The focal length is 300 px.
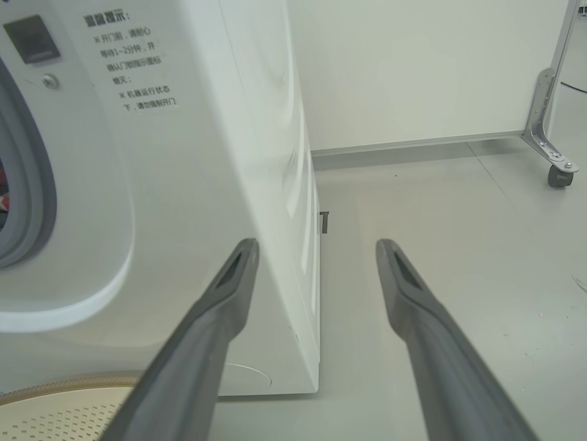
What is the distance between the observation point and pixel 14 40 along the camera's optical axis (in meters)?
0.149

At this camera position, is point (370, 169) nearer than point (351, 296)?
No

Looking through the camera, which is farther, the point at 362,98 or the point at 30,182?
the point at 362,98

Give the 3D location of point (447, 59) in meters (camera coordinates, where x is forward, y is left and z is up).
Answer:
(0.662, -0.350, 0.366)

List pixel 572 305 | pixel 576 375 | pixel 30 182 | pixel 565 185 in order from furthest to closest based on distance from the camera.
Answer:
1. pixel 565 185
2. pixel 572 305
3. pixel 576 375
4. pixel 30 182

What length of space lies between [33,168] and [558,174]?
0.894m

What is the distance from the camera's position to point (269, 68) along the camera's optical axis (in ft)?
0.910

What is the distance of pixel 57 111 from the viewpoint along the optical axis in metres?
0.174

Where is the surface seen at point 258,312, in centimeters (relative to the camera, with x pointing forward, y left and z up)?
(26.8, 3.1, -8.1)

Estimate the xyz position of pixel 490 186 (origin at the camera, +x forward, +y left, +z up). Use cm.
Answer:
(70.2, -47.2, 8.1)

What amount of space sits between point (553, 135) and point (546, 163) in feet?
0.585

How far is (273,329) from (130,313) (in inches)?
5.10

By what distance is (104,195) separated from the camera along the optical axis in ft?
0.690

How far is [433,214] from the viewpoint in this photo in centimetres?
66.0

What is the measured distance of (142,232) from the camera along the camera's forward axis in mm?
206

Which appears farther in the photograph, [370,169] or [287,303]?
[370,169]

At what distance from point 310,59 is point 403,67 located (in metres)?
0.213

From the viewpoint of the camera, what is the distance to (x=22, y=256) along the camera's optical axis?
0.259 meters

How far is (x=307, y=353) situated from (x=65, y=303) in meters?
0.254

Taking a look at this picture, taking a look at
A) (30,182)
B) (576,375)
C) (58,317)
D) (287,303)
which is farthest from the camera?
(576,375)

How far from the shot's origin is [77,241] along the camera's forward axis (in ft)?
0.804

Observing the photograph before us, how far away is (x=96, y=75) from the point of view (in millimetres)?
142

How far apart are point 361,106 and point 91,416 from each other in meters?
0.770
